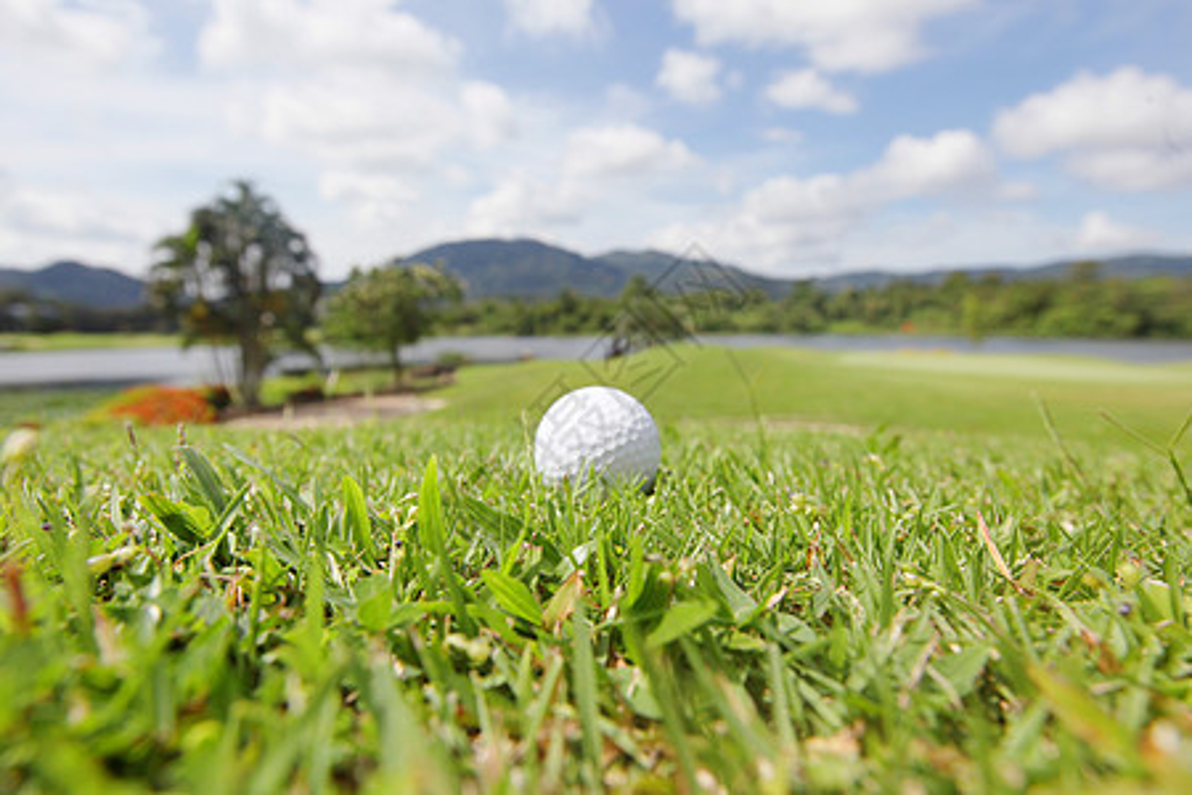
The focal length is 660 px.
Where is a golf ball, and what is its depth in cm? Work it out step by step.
Position in the image: (597, 438)
Opposite edges: (536, 435), (660, 443)
Span in the image = sqrt((660 - 536)^2 + (443 - 435)^2) = 124 px
Actual span ≈ 4.3 cm
Distance = focal length * actual span / span in the image = 660 * 4.3 / 124 = 22.9 cm
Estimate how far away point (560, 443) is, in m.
0.225
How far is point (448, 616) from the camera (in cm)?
17.4
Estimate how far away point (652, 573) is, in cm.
17.3
